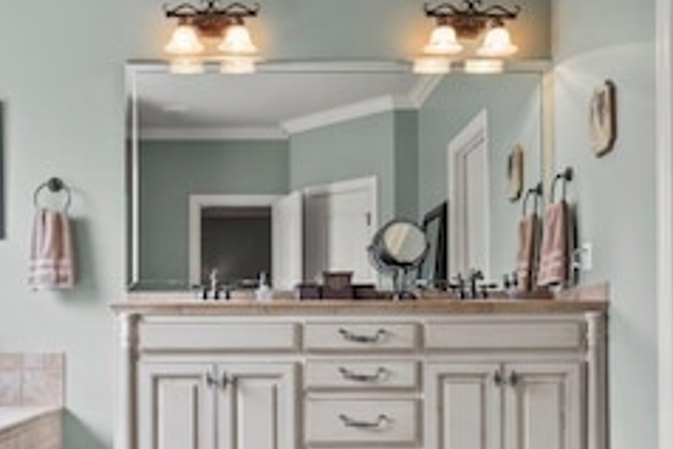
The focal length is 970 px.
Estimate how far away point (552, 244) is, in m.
3.65
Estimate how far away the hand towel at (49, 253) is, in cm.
386.9
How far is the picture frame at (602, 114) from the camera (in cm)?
331.6
